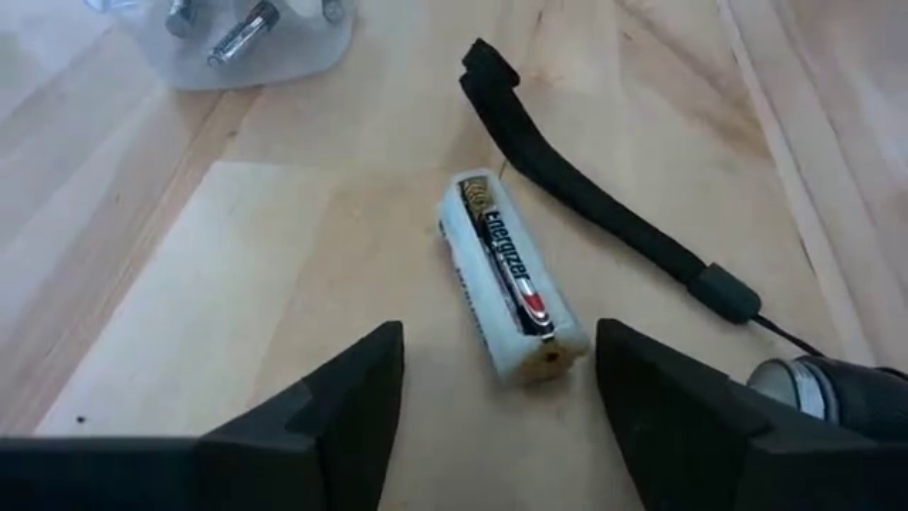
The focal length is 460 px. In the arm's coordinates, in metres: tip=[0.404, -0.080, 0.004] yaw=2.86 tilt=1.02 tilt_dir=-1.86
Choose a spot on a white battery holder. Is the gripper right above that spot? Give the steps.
White battery holder: pixel (510, 278)
Where the gripper would land: (500, 341)
Offset right in the image: about 0.001 m
Offset up in the image: about 0.010 m
Image right, in the arm's axes = (cos(yaw), sin(yaw)) = (cos(2.86), sin(2.86)) = (-0.961, 0.278)
Image up, in the arm's axes = (-sin(yaw), cos(yaw)) = (-0.278, -0.961)
Move = offset right * image right + offset up * image up = 0.001 * (-0.961, 0.278) + 0.010 * (-0.278, -0.961) = (-0.004, -0.009) m
Goal = tip + move = (0.404, -0.080) + (-0.004, -0.009) = (0.400, -0.089) m
Length of the move = sqrt((-0.004)^2 + (-0.009)^2) = 0.010 m
Lined up (within 0.02 m)? 0.010 < 0.02, so yes
